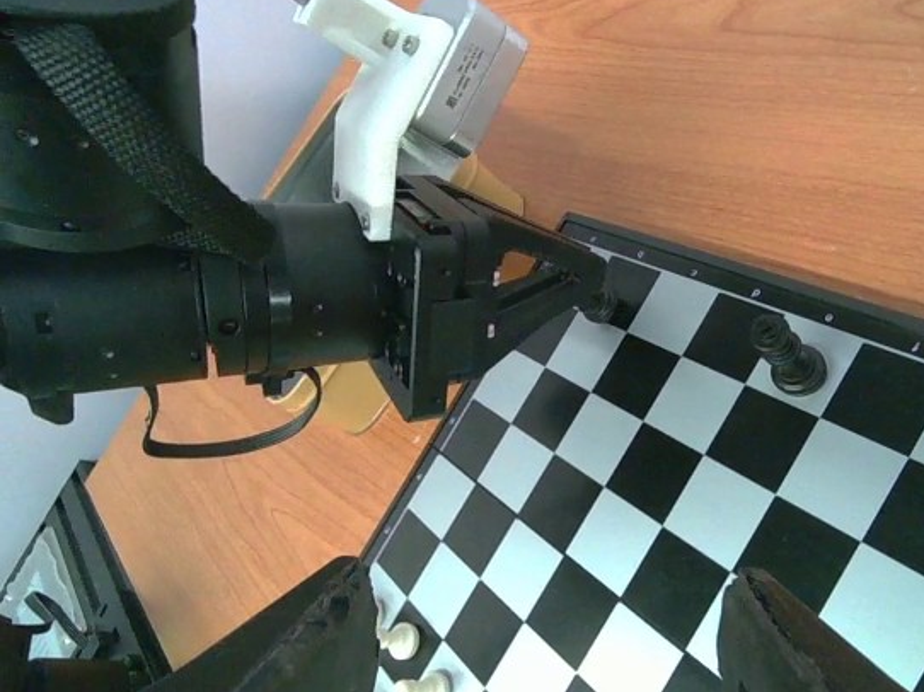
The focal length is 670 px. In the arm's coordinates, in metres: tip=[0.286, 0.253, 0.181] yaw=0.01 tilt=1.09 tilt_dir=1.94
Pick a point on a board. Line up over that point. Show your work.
Board: at (682, 488)
Spot straight below the gripper: (830, 659)
Gap right in the picture ≈ -0.042 m
Gap up in the picture ≈ 0.063 m
Picture right, in the arm's axes = (cos(yaw), sin(yaw)) = (cos(0.01), sin(0.01)) = (1.000, 0.010)
Picture up, in the arm's axes = (-sin(yaw), cos(yaw)) = (-0.010, 1.000)
Move = gap right × picture right + gap up × picture up = -0.042 × (1.000, 0.010) + 0.063 × (-0.010, 1.000) = (-0.043, 0.063) m
Goal = tip + move = (0.286, 0.253) + (-0.043, 0.063) = (0.243, 0.316) m
Length of the move = √((-0.043)² + 0.063²) = 0.076 m
Lined up before the move (within 0.02 m)? 0.076 ≥ 0.02, so no
